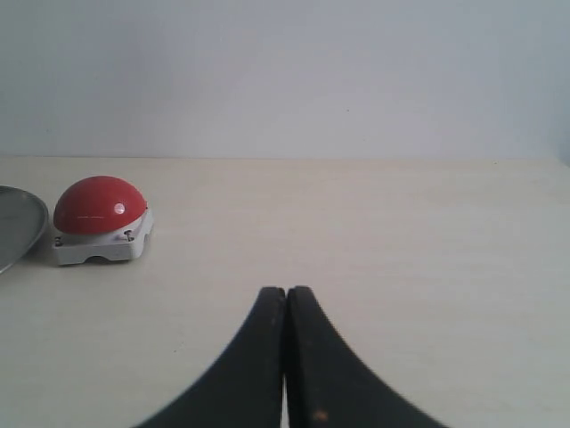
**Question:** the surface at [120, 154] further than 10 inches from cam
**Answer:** yes

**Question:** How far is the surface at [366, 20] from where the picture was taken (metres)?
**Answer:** The surface at [366, 20] sits about 0.624 metres away.

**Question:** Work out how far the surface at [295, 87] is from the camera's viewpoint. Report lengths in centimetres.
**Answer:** The surface at [295, 87] sits about 67.1 centimetres away.

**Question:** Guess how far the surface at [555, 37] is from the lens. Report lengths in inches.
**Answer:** The depth is 25.3 inches.

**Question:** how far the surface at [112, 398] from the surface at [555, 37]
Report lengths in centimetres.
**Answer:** Roughly 71.8 centimetres in a straight line.

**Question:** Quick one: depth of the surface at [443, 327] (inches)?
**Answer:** About 15.7 inches.

